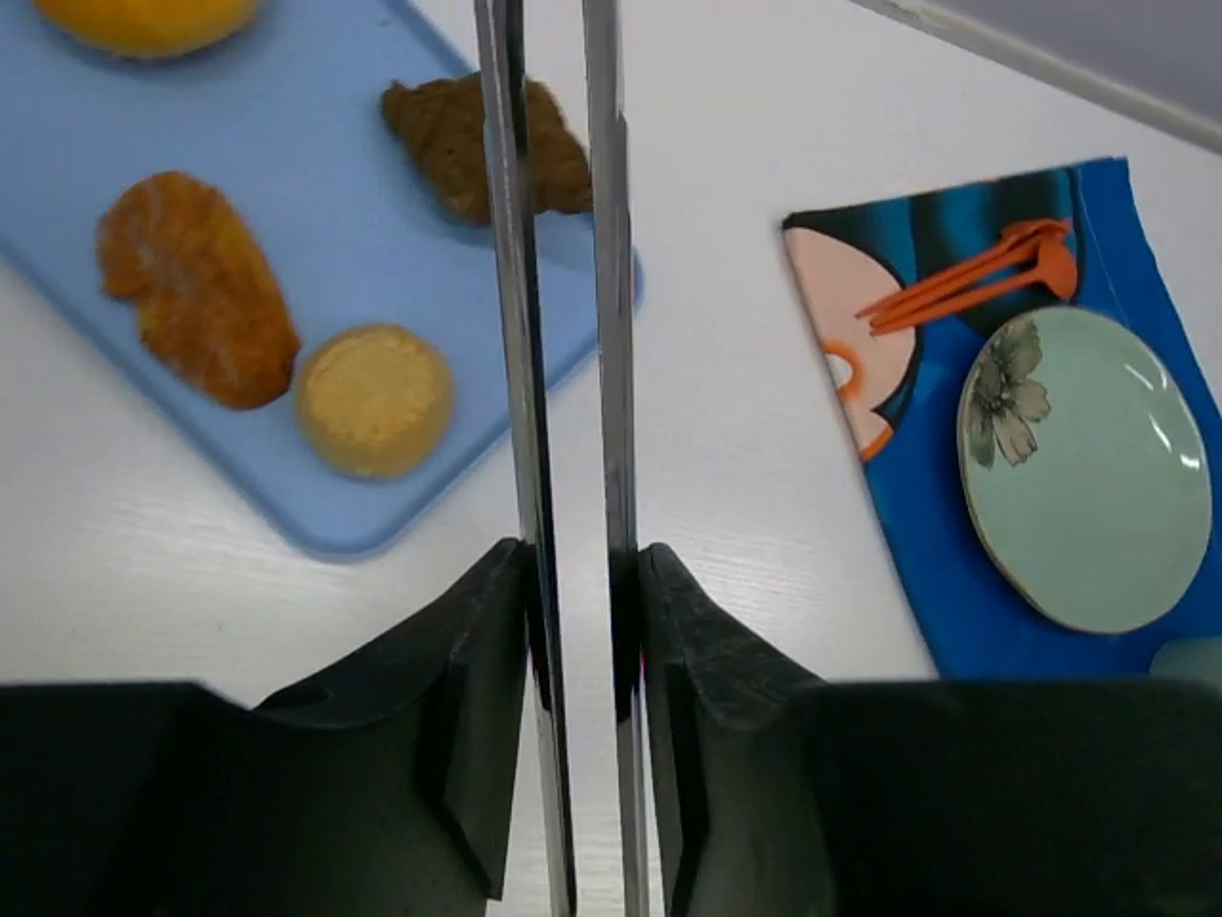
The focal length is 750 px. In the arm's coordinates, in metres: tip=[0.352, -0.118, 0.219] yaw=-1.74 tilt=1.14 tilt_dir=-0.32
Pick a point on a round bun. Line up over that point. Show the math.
Round bun: at (375, 390)
Going straight down, the gripper lands at: (465, 600)
Offset right in the picture ≈ -0.045 m
Offset up in the picture ≈ 0.083 m
Picture right, in the arm's axes = (cos(yaw), sin(yaw)) = (cos(-1.74), sin(-1.74)) = (-0.168, -0.986)
Picture up, in the arm's axes = (-sin(yaw), cos(yaw)) = (0.986, -0.168)
Move = offset right × picture right + offset up × picture up = -0.045 × (-0.168, -0.986) + 0.083 × (0.986, -0.168) = (0.089, 0.030) m
Goal = tip + move = (0.352, -0.118) + (0.089, 0.030) = (0.441, -0.088) m
Distance to move = √(0.089² + 0.030²) = 0.094 m
Lined up already (within 0.02 m)? 0.094 ≥ 0.02, so no
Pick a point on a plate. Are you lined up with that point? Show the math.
Plate: at (1083, 469)
Going straight down, the gripper lands at: (465, 600)
Offset right in the picture ≈ 0.374 m
Offset up in the picture ≈ 0.082 m
Picture right, in the arm's axes = (cos(yaw), sin(yaw)) = (cos(-1.74), sin(-1.74)) = (-0.168, -0.986)
Picture up, in the arm's axes = (-sin(yaw), cos(yaw)) = (0.986, -0.168)
Move = offset right × picture right + offset up × picture up = 0.374 × (-0.168, -0.986) + 0.082 × (0.986, -0.168) = (0.018, -0.383) m
Goal = tip + move = (0.352, -0.118) + (0.018, -0.383) = (0.370, -0.501) m
Distance to move = √(0.018² + (-0.383)²) = 0.383 m
Lined up (within 0.02 m)? 0.383 ≥ 0.02, so no
